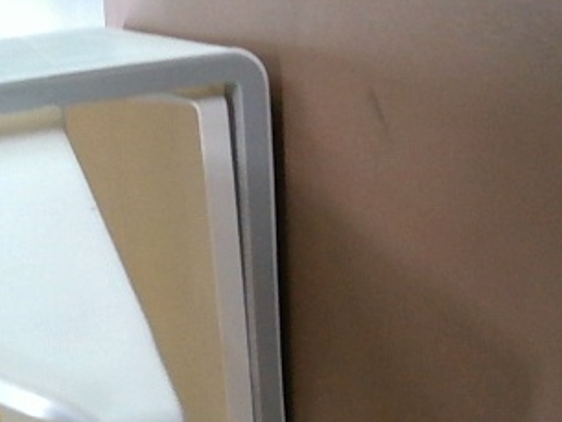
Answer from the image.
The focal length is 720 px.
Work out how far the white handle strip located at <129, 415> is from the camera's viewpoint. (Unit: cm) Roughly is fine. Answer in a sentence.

I'd estimate 11 cm.

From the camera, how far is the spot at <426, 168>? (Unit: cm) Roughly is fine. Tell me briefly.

19 cm from the camera.

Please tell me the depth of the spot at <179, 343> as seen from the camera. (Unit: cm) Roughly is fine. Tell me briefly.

About 34 cm.

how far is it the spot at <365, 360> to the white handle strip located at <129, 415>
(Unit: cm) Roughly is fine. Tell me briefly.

~15 cm

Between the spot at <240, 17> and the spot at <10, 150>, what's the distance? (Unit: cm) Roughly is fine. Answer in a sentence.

They're about 13 cm apart.

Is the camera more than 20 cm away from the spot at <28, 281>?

no

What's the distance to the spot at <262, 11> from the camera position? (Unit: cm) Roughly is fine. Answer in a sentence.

I'd say 29 cm.

